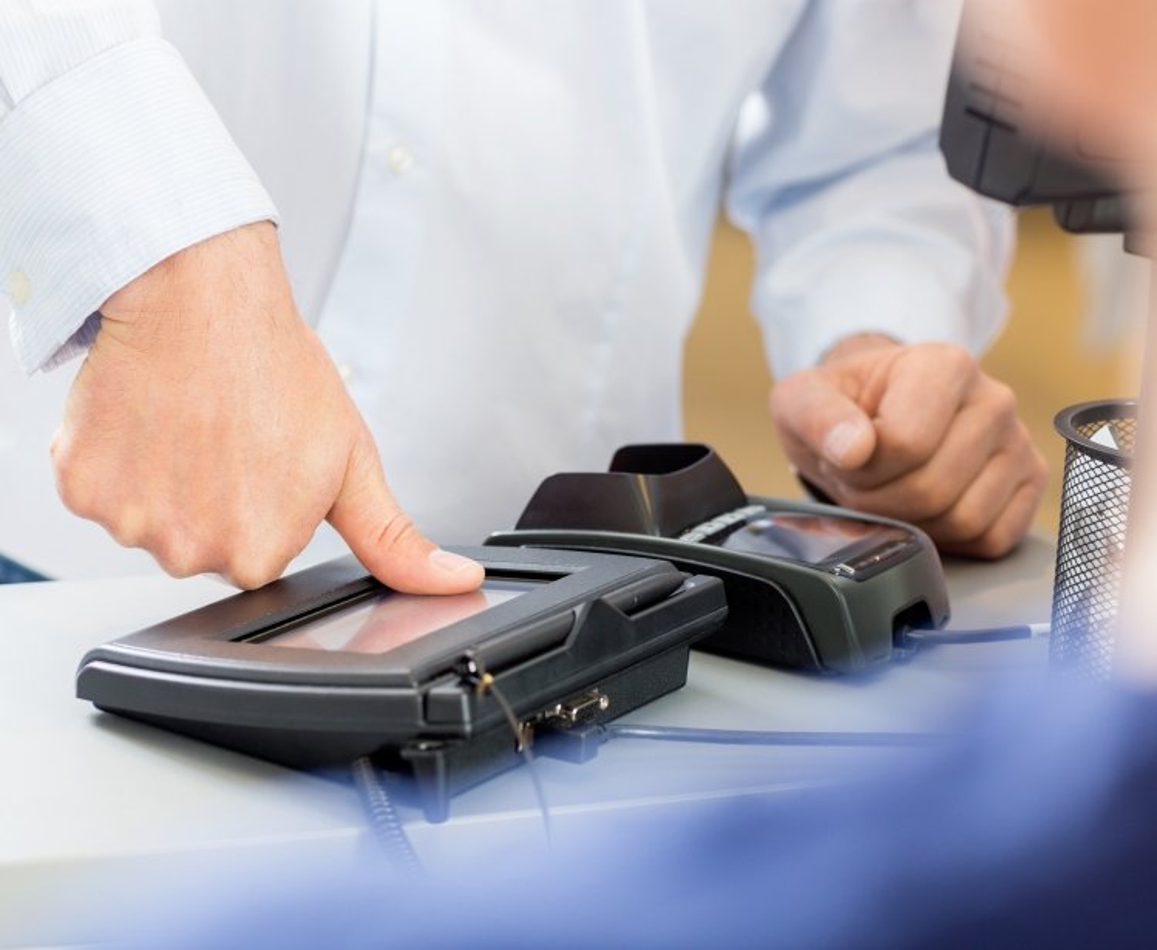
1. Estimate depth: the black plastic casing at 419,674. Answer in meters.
0.663
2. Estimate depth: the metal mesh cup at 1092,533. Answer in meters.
0.740
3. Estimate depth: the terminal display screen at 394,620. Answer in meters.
0.729
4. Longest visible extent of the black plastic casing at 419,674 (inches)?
7.9
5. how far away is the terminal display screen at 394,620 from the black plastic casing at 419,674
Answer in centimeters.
6.8
